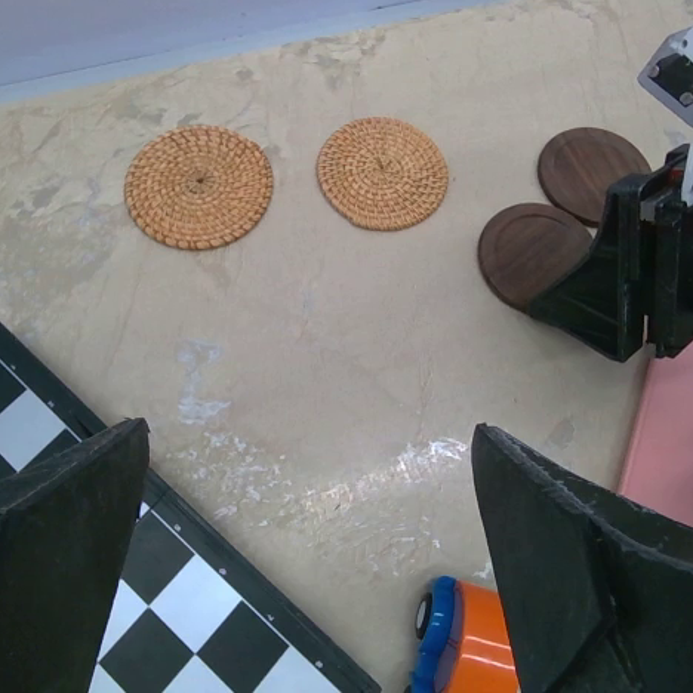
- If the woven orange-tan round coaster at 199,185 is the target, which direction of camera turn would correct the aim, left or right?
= left
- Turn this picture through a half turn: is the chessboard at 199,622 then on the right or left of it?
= right
